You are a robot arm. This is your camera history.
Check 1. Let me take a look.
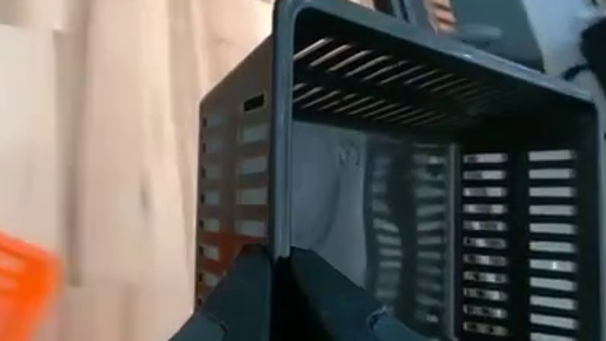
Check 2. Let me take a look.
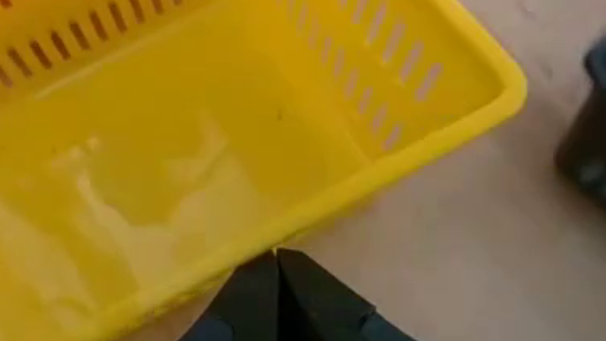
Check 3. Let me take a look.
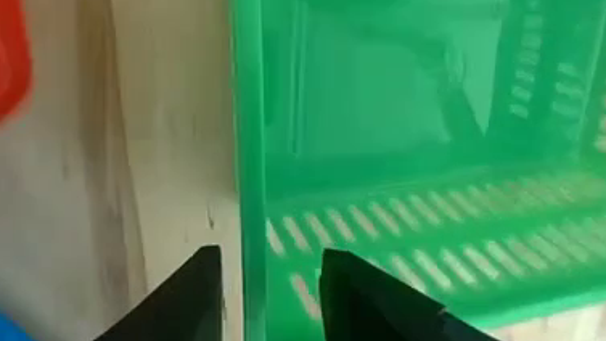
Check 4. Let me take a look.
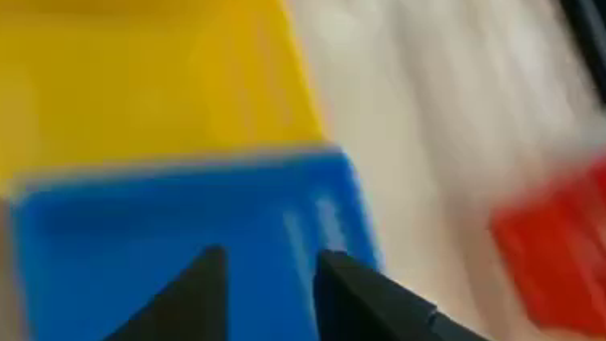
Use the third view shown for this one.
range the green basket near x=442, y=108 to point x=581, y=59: 2 inches
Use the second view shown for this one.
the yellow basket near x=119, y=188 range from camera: 6 inches
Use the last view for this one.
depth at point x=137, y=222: 9 inches
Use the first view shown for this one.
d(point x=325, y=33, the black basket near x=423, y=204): 4 inches
